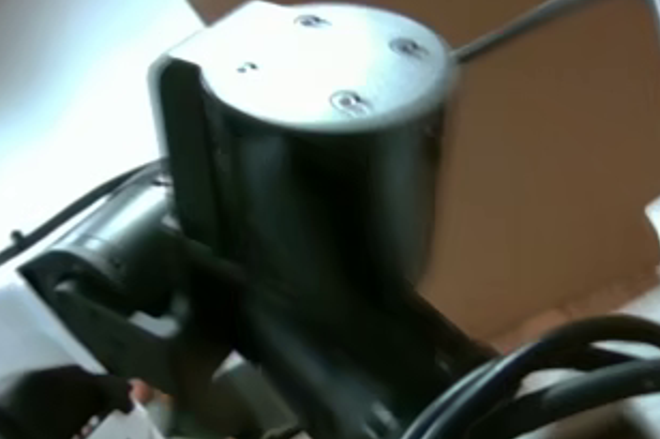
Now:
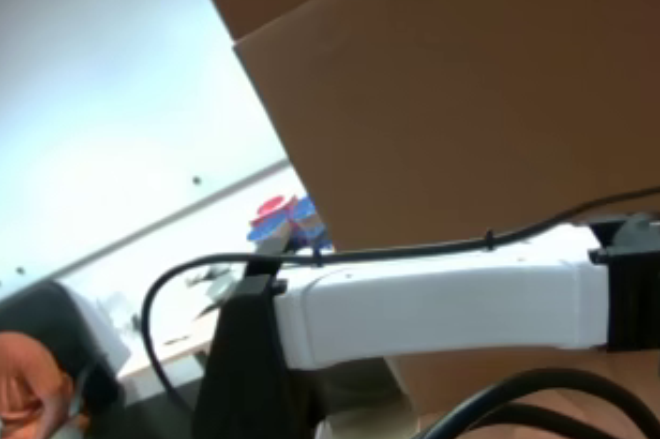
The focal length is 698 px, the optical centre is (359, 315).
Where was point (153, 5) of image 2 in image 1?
out of view
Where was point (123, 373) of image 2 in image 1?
hidden
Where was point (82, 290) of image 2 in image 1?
hidden
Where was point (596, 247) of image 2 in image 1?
moved
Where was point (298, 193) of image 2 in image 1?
hidden
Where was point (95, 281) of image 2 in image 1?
hidden
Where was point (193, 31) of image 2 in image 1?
out of view
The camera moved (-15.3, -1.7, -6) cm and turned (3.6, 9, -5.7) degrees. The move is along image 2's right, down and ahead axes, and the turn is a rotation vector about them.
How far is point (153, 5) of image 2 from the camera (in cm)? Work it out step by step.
In image 1: out of view, so can't triangulate
Depth ≈ 231.1 cm
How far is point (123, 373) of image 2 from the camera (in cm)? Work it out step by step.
In image 1: hidden, so can't triangulate
Depth ≈ 274.3 cm
